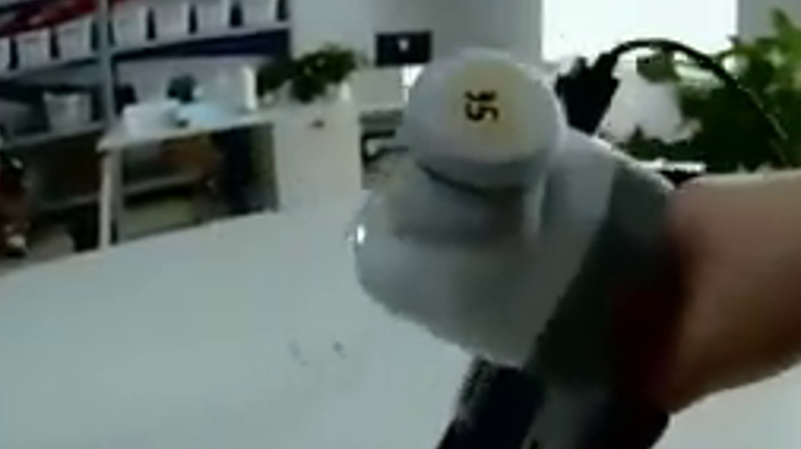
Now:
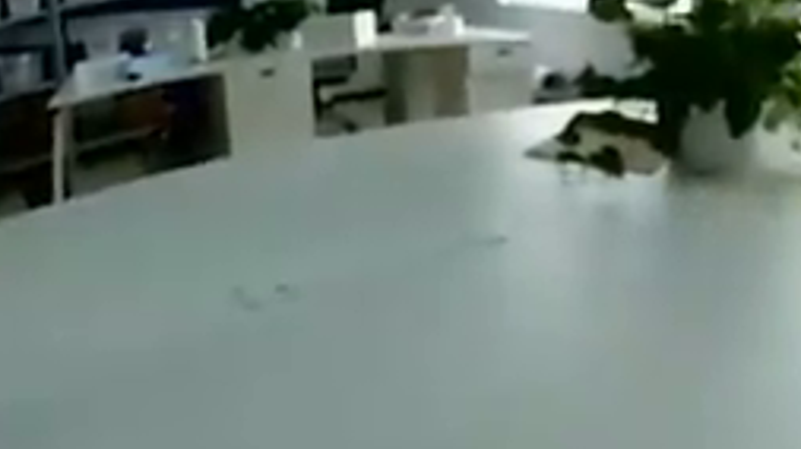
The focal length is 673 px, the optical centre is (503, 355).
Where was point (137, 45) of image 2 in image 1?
[186, 92]
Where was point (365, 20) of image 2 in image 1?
[413, 75]
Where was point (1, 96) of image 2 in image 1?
[50, 134]
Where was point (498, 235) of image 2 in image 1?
hidden
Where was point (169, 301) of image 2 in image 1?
[224, 352]
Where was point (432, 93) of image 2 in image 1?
hidden
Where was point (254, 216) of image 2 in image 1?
[308, 270]
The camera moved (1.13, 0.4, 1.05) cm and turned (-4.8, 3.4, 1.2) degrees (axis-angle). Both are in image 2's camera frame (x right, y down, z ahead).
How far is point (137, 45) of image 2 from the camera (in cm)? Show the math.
Same point in image 1: (186, 92)
Lens distortion: too large to triangulate
Estimated depth ≈ 411.9 cm
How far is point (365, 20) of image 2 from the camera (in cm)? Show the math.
Same point in image 1: (413, 75)
Lens distortion: too large to triangulate
Estimated depth ≈ 288.7 cm
